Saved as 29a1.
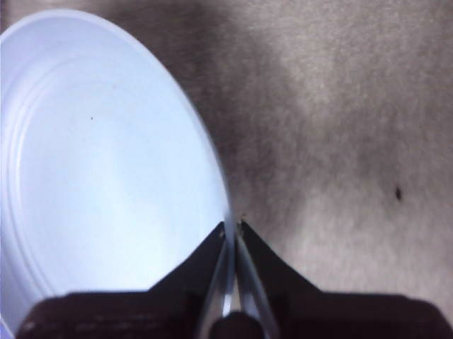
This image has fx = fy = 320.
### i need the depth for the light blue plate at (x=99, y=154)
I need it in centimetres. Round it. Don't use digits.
Eighteen centimetres

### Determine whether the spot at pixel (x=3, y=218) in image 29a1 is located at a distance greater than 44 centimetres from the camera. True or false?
False

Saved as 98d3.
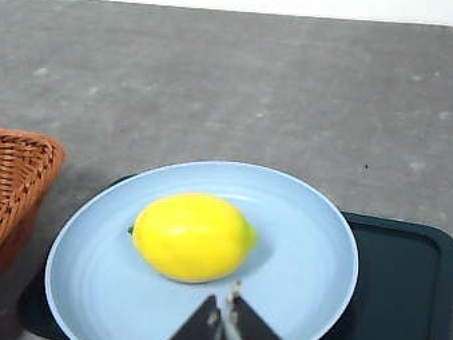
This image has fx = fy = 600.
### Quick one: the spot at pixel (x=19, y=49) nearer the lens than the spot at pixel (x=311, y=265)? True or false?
False

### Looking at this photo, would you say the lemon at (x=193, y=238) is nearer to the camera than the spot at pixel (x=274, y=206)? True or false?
True

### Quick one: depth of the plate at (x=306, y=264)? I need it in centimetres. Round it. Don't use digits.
Forty centimetres

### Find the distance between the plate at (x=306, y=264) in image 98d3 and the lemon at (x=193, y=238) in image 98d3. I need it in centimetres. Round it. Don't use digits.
Eight centimetres

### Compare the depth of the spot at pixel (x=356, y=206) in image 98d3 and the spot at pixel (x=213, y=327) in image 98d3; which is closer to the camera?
The spot at pixel (x=213, y=327) in image 98d3

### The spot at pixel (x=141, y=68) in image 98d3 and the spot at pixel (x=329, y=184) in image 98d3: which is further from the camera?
The spot at pixel (x=141, y=68) in image 98d3

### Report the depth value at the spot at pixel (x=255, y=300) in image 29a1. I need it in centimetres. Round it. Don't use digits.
Nine centimetres

